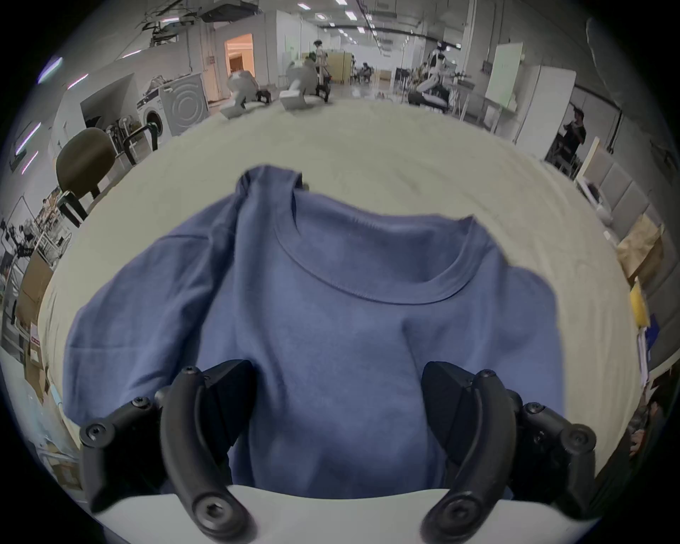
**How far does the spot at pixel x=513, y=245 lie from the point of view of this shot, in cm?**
Approximately 15.6 cm

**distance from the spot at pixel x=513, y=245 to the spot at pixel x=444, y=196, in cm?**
Approximately 9.2 cm

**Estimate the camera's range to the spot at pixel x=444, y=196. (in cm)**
Approximately 19.0 cm

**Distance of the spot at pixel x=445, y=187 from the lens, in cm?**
Approximately 20.1 cm

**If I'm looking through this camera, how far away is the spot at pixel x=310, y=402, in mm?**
Approximately 110 mm

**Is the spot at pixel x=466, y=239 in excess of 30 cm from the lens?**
Nope

